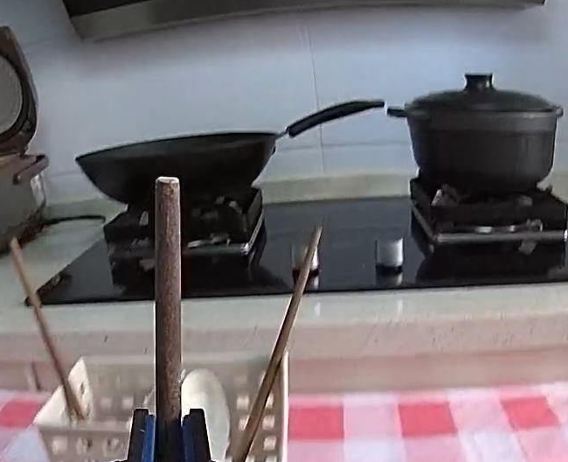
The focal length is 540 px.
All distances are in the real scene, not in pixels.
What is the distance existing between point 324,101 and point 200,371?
788 mm

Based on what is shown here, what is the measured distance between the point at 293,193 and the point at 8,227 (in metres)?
0.54

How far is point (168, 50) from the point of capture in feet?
3.37

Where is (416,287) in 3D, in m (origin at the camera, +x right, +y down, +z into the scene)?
(0.146, 0.058, 0.579)

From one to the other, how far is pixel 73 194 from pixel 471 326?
2.958 ft

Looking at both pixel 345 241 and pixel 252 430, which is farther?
pixel 345 241

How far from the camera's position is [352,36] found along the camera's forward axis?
3.298 ft

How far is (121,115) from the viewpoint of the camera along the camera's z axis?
1065 millimetres

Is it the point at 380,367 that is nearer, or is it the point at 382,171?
the point at 380,367

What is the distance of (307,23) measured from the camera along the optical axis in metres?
1.00

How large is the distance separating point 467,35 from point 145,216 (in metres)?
0.72

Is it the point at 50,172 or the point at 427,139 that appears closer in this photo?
the point at 427,139

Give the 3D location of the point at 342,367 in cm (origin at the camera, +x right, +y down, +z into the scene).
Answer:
(6.3, 13.7, 53.8)

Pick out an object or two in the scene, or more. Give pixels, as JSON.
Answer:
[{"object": "white slotted basket", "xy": [107, 418]}]

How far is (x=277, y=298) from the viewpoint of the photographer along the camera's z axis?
0.58 metres

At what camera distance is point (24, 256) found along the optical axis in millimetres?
839

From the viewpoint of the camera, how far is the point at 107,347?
1.748 feet

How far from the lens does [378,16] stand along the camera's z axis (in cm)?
99.2
